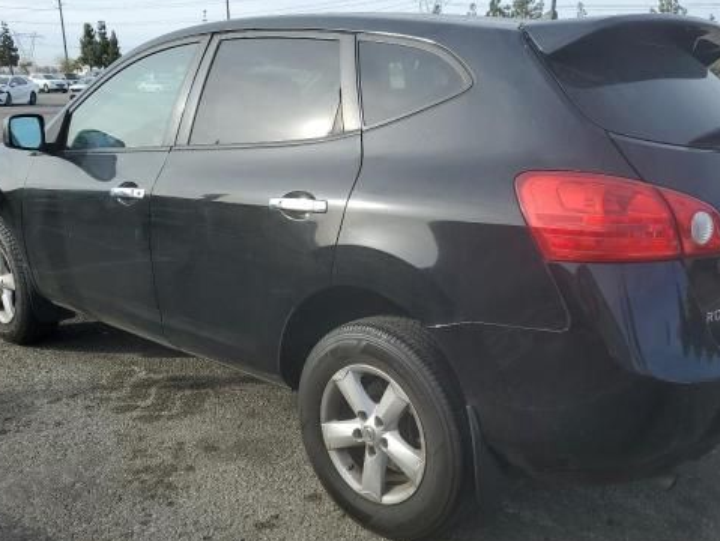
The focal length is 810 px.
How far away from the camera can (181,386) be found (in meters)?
4.08

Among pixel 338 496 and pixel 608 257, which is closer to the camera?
pixel 608 257

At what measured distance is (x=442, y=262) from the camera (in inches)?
94.2

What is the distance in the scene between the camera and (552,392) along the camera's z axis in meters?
2.26

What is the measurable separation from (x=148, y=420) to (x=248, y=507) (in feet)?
3.11

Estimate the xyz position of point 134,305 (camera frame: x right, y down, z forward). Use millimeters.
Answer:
(-1008, 159, 3674)

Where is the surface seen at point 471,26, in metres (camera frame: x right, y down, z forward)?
(0.36, -0.79, 2.67)

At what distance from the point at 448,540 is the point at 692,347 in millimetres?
1064

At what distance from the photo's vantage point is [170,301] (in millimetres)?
3435

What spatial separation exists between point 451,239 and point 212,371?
2.27 m

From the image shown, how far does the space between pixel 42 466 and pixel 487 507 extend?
1.81m

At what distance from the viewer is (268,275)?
294 centimetres

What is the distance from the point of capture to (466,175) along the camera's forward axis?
241cm

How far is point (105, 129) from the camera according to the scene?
3894 millimetres

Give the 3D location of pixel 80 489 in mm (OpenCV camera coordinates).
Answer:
(-1052, 824, 3077)

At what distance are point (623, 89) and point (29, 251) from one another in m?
3.16

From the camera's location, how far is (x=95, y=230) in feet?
12.4

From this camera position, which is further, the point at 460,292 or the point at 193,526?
the point at 193,526

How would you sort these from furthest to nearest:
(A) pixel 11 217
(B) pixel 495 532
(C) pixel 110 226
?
(A) pixel 11 217
(C) pixel 110 226
(B) pixel 495 532

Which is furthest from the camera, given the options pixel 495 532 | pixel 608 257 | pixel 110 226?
pixel 110 226

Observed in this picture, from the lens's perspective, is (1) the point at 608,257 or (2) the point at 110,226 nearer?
(1) the point at 608,257

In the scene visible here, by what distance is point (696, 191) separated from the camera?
2.30 meters

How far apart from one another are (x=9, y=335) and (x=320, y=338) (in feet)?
8.17
